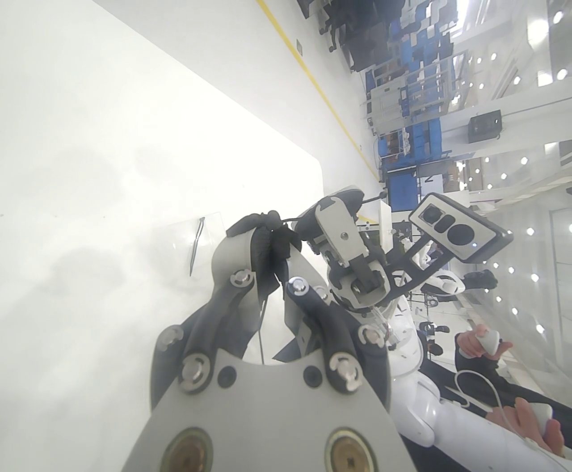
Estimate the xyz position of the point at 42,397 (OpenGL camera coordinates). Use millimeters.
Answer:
(-227, -159, -194)

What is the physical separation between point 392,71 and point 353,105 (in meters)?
2.212

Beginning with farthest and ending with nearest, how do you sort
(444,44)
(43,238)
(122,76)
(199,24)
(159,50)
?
(444,44)
(199,24)
(159,50)
(122,76)
(43,238)

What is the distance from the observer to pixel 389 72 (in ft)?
16.084

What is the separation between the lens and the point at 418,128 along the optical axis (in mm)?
5306

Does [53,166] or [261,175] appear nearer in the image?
[53,166]

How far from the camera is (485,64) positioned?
16.213 ft

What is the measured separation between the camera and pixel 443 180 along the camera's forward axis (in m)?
6.229

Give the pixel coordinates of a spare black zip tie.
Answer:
[195,247]

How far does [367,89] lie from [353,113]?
1.911 meters

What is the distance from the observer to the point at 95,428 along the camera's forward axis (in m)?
0.223

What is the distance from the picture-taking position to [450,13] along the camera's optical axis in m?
4.155

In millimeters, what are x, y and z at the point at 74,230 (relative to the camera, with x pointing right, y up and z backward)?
(-222, 4, -220)

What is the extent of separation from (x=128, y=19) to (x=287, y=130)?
1280 millimetres

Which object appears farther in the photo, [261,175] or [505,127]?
[505,127]

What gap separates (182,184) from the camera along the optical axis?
329 millimetres

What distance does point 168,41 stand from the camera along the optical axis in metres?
1.029

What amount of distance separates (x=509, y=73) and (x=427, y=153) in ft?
7.844

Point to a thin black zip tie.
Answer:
(259, 335)
